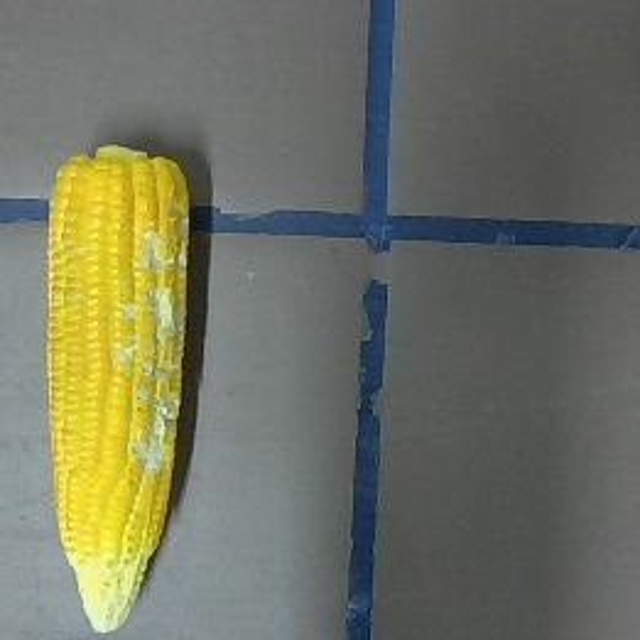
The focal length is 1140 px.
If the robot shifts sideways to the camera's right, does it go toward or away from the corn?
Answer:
away from
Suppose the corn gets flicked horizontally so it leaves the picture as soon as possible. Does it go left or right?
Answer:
left
